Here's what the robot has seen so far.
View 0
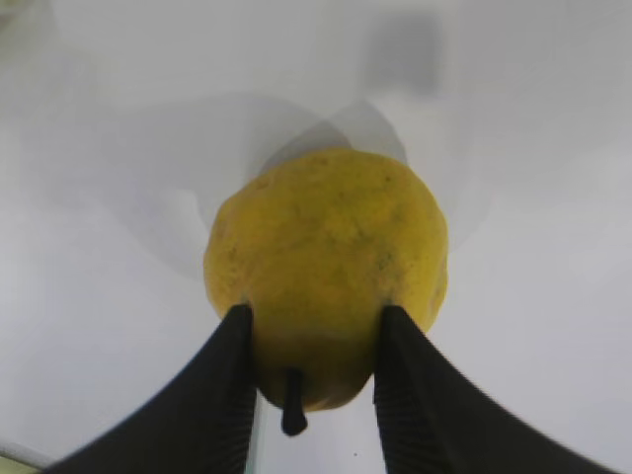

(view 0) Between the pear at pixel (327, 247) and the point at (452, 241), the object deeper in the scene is the point at (452, 241).
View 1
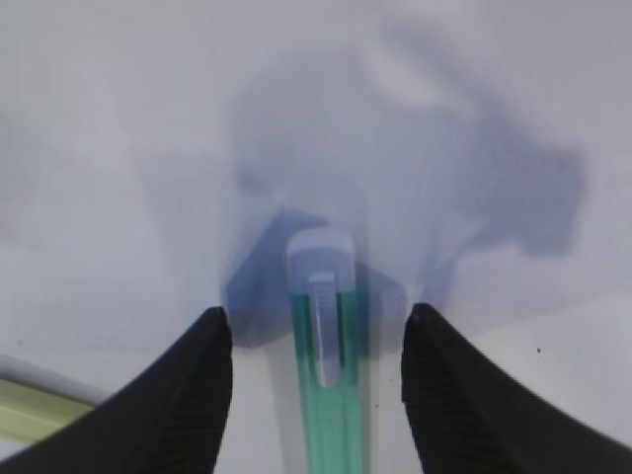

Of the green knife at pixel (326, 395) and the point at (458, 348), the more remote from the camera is the green knife at pixel (326, 395).
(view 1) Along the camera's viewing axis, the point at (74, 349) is 13.1 cm out.
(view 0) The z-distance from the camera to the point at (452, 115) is 17.2 cm.
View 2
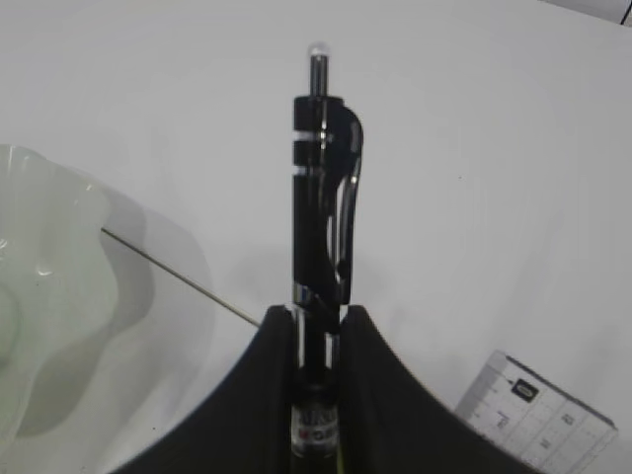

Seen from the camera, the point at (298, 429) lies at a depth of 10.5 cm.
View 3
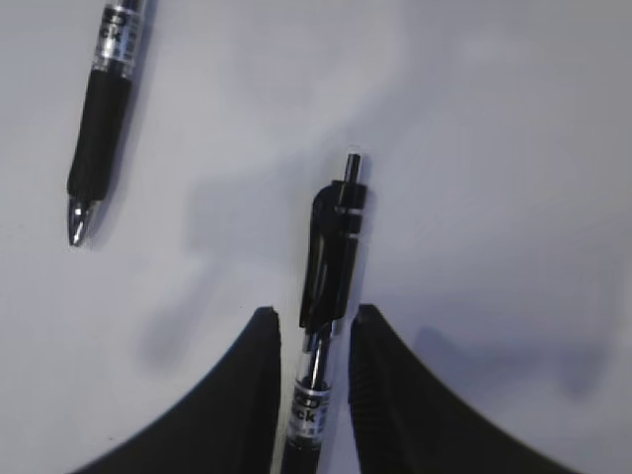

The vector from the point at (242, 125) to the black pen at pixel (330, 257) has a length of 5.1 cm.
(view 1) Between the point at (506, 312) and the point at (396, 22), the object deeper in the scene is the point at (506, 312).
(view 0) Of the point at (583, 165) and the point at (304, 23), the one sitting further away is the point at (583, 165).
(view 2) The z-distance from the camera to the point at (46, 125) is 40.8 cm.
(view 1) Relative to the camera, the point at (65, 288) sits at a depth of 12.2 cm.
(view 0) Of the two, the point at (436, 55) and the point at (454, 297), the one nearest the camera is the point at (436, 55).
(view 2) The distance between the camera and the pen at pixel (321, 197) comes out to 10.5 cm.
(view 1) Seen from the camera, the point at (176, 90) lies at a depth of 10.1 cm.
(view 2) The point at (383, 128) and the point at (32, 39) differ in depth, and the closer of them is the point at (383, 128).
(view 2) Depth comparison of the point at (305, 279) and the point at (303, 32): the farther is the point at (303, 32).
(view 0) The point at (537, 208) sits 18.7 cm from the camera.
